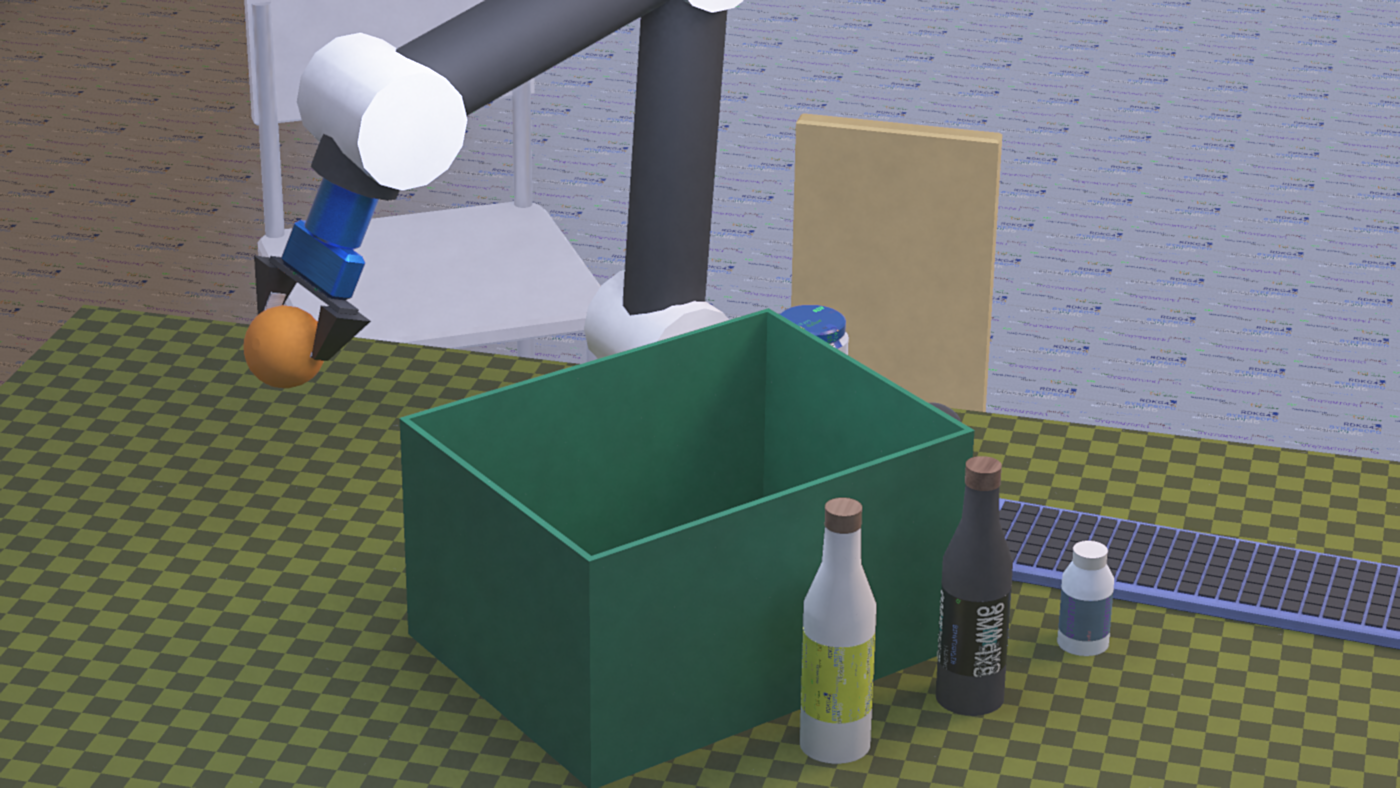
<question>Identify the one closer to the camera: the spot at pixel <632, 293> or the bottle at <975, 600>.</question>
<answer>The bottle at <975, 600>.</answer>
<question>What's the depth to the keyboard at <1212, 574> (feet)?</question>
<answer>9.0 feet.</answer>
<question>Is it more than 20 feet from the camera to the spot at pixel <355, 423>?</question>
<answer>No.</answer>
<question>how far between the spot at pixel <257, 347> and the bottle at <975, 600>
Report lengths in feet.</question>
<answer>2.3 feet.</answer>
